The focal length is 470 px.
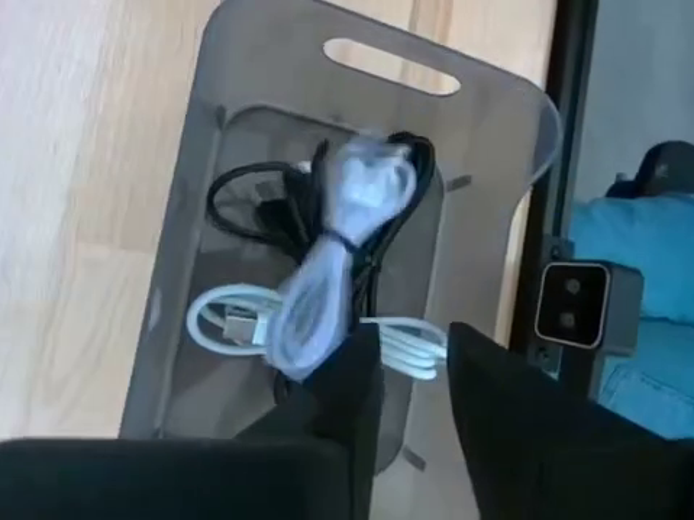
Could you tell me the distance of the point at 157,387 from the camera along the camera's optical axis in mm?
218

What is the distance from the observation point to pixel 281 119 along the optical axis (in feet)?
0.78

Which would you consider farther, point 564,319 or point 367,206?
point 564,319

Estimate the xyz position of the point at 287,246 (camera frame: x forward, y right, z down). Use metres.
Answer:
(0.232, -0.029, -0.006)

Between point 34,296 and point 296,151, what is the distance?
0.440ft

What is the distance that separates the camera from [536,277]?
27.3cm

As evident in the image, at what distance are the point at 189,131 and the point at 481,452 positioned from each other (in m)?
0.20

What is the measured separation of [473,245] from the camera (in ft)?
0.89

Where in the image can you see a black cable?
(251, 194)

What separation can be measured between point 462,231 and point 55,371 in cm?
21.4

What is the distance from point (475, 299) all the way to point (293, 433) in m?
0.23

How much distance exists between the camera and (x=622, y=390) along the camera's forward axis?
0.56 meters

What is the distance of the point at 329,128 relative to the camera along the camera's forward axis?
0.24 metres

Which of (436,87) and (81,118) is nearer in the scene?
(81,118)

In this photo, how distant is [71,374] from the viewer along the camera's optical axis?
0.21m

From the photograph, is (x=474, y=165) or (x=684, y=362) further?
(x=684, y=362)

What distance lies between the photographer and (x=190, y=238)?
0.22 metres

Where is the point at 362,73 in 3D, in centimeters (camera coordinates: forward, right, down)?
(25.1, 0.9, -10.0)
